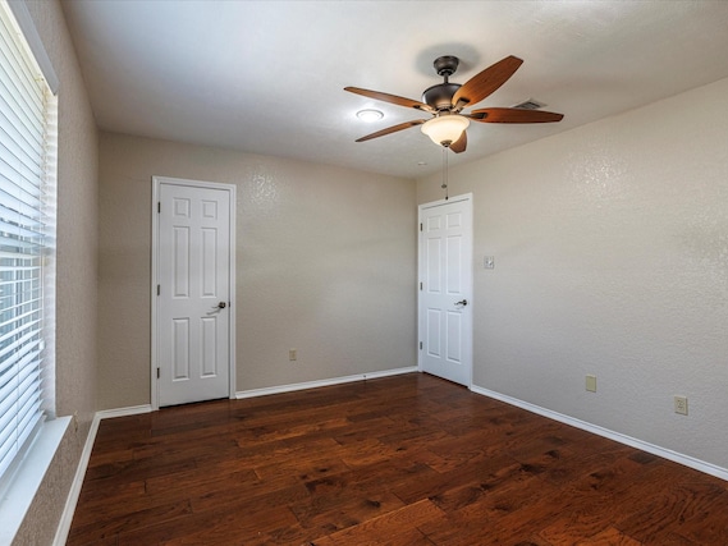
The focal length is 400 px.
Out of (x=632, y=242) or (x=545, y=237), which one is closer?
(x=632, y=242)

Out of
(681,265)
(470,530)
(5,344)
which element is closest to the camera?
(5,344)

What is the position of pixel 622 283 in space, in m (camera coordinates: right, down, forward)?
(1.94, 0.08, 2.97)

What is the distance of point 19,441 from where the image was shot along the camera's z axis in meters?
1.52

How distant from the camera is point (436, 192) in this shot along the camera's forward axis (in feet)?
15.8

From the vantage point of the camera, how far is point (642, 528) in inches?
77.6

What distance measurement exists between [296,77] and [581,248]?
8.31 ft

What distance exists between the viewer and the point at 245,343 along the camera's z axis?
4.15 metres

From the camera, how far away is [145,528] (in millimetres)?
2048

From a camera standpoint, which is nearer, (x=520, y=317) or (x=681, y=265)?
(x=681, y=265)

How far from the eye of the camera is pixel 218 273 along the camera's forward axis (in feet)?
13.3

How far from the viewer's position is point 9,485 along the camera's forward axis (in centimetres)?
141

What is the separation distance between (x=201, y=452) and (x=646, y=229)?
354cm

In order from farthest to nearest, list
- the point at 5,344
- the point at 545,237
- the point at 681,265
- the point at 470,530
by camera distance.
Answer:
the point at 545,237, the point at 681,265, the point at 470,530, the point at 5,344

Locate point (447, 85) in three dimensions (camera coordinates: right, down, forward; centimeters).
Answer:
(47, -107, 228)

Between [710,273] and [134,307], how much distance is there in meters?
4.44

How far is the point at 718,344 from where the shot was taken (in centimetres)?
246

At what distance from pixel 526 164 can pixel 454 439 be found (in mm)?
2506

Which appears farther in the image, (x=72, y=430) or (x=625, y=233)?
(x=625, y=233)

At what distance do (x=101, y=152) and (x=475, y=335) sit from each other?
3.93m

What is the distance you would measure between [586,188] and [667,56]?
3.78 ft

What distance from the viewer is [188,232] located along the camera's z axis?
3.93 metres

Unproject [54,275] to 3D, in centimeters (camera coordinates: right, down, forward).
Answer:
(-139, 1, 187)
